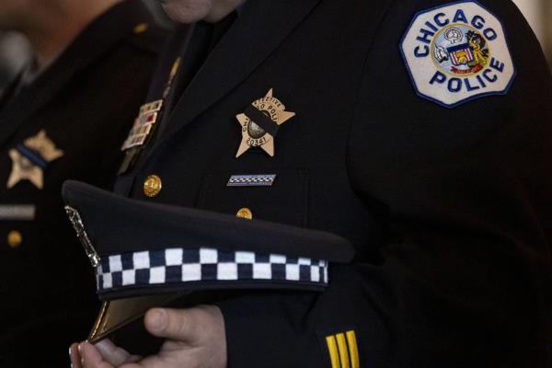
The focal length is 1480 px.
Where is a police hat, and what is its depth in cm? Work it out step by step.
Pixel: (187, 255)
Opposite edges: (85, 249), (350, 260)
Apparent span = sqrt((350 - 85)**2 + (260 - 249)**2) = 265 px
True span ~ 24.0 cm
Distance from the camera = focal length * true span / apparent span = 1480 * 24.0 / 265 = 134.0 cm
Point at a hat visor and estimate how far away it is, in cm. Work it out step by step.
Pixel: (126, 313)
Opposite edges: (88, 335), (189, 292)
Apparent span = sqrt((189 - 88)**2 + (335 - 292)**2) = 110 px
True span ~ 10.2 cm
Distance from the camera = focal length * true span / apparent span = 1480 * 10.2 / 110 = 137.2 cm
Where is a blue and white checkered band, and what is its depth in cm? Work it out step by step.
Pixel: (204, 268)
Opposite edges: (96, 270), (326, 268)
Apparent span = sqrt((326 - 96)**2 + (270 - 268)**2) = 230 px
True span ~ 20.8 cm
Distance from the camera = focal length * true span / apparent span = 1480 * 20.8 / 230 = 133.8 cm
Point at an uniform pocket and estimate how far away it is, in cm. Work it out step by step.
Pixel: (258, 195)
Opposite edges: (200, 191), (307, 199)
Apparent span = sqrt((307 - 200)**2 + (199 - 191)**2) = 107 px
True span ~ 11.1 cm
Distance from the camera = focal length * true span / apparent span = 1480 * 11.1 / 107 = 153.5 cm
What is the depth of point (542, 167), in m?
1.440
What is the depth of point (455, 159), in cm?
141.1
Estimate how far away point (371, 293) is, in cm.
140.3
